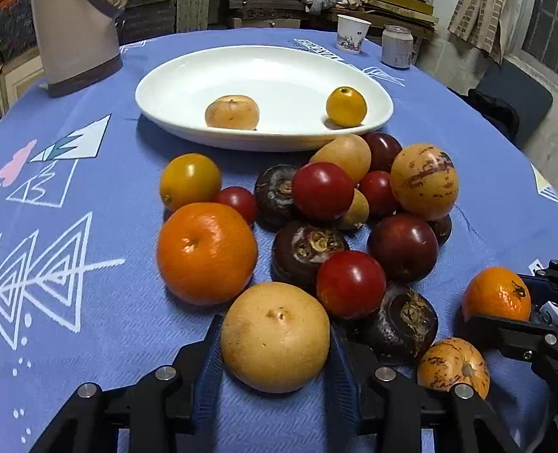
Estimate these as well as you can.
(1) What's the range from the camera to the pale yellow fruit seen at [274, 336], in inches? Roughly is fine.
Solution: 3 inches
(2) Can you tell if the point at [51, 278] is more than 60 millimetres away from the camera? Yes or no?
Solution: yes
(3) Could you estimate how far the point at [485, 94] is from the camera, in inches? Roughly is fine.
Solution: 32 inches
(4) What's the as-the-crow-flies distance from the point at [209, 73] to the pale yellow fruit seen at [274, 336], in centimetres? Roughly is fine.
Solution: 33 centimetres
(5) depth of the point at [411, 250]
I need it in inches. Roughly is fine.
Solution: 5 inches
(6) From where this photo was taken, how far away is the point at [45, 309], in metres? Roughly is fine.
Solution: 0.11 metres
